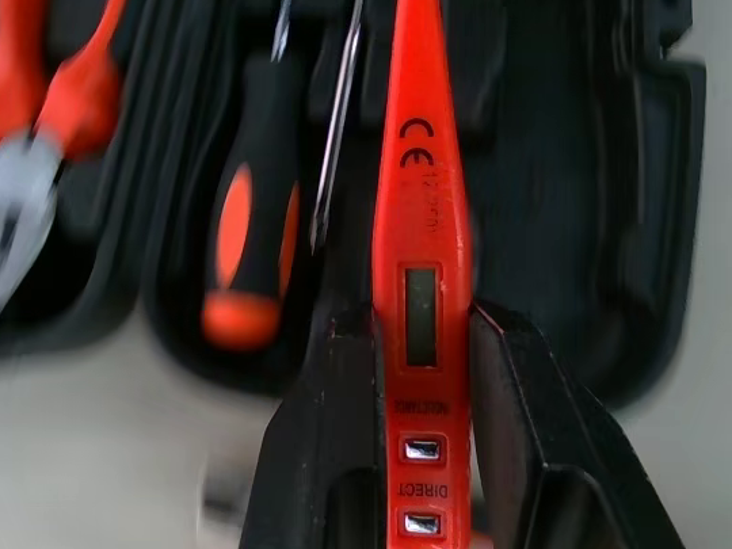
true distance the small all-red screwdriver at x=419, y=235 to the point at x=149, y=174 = 9.1 cm
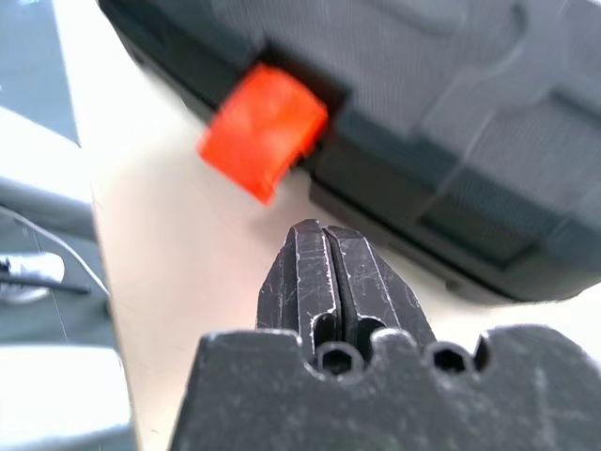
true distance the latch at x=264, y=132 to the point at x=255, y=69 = 2.4 cm
